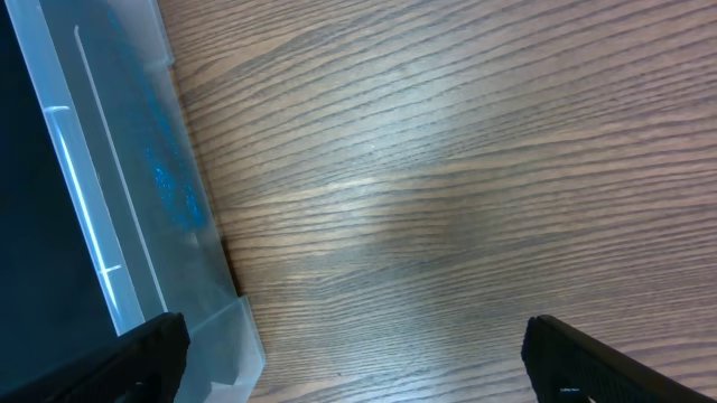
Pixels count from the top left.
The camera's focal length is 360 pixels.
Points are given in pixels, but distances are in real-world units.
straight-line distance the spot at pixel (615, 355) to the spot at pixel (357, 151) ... 0.233 metres
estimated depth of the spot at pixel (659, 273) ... 0.261 metres
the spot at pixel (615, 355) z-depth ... 0.067 metres
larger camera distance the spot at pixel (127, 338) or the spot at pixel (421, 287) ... the spot at pixel (421, 287)
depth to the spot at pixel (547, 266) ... 0.272 metres
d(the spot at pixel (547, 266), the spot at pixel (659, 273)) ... 0.077 metres
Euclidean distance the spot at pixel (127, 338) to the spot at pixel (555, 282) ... 0.282 metres
